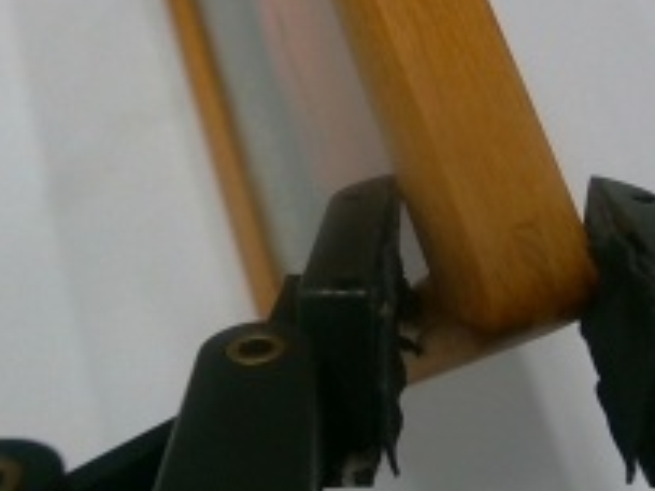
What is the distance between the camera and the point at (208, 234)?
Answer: Approximately 20.7 centimetres.
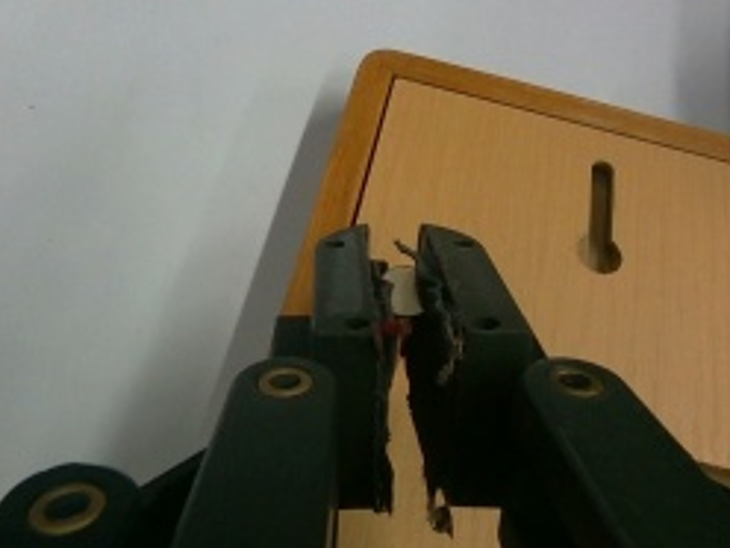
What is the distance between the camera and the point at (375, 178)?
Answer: Approximately 14.2 centimetres.
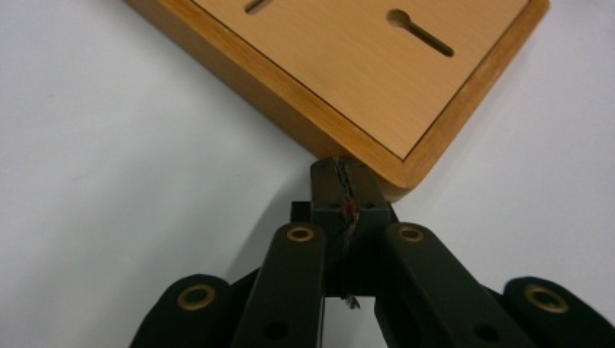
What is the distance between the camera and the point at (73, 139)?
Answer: Approximately 11.5 centimetres.
